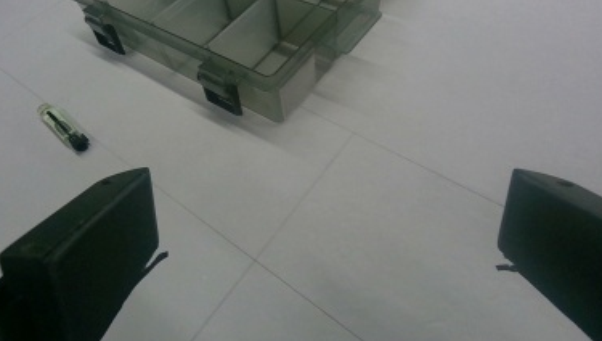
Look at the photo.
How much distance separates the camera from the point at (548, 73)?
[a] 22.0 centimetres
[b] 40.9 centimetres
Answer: a
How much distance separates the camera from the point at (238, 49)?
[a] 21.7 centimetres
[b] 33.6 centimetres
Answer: a
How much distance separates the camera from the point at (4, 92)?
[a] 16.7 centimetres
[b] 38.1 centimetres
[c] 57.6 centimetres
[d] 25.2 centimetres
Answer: d
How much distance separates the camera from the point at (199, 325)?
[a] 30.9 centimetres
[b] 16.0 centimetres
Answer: b
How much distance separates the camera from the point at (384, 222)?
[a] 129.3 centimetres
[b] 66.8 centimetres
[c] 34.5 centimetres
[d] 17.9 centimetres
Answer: d
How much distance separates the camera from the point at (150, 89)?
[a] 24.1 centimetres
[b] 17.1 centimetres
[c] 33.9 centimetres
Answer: a
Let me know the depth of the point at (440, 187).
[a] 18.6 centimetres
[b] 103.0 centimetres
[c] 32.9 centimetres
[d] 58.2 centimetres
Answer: a
